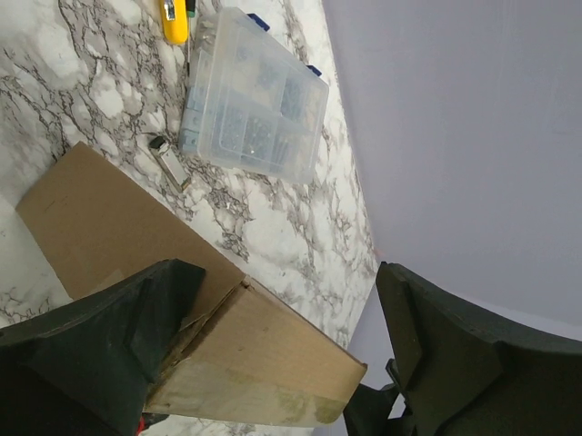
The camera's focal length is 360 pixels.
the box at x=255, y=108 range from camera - 36.3 cm.
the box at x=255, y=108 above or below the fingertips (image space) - Above.
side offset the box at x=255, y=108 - Left 3.2 cm.
